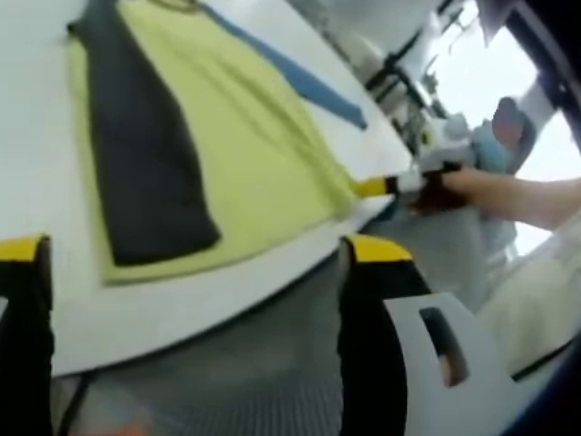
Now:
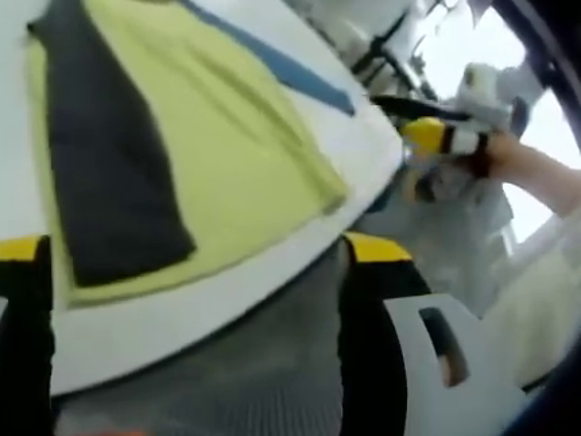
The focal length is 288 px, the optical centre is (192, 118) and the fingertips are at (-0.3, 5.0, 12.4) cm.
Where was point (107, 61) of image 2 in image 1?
[141, 64]
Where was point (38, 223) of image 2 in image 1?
[76, 209]
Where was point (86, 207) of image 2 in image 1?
[125, 196]
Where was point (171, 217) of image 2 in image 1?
[199, 209]
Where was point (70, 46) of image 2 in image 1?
[108, 48]
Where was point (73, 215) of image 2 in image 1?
[112, 202]
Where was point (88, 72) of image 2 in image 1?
[125, 73]
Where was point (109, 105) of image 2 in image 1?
[145, 106]
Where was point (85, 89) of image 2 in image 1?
[123, 90]
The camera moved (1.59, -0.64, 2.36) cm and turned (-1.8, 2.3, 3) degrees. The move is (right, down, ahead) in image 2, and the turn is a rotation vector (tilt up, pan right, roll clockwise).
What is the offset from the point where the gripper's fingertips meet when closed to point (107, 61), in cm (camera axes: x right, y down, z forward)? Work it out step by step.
In image 1: (141, 64)
Lens distortion: too large to triangulate
Depth ≈ 26.9 cm
Right of the camera ≈ -8.4 cm
Down from the camera ≈ -5.6 cm
From the fingertips = (right, down, depth) − fingertips = (-8.4, -5.6, 26.9) − (-0.3, 5.0, 12.4) = (-8.1, -10.6, 14.5) cm
Is that point where the fingertips would close? no
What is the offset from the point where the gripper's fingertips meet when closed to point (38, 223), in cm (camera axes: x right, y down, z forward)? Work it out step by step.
In image 1: (76, 209)
Lens distortion: too large to triangulate
Depth ≈ 15.4 cm
Right of the camera ≈ -9.8 cm
Down from the camera ≈ 6.7 cm
From the fingertips = (right, down, depth) − fingertips = (-9.8, 6.7, 15.4) − (-0.3, 5.0, 12.4) = (-9.5, 1.7, 3.0) cm
Is that point where the fingertips would close? no
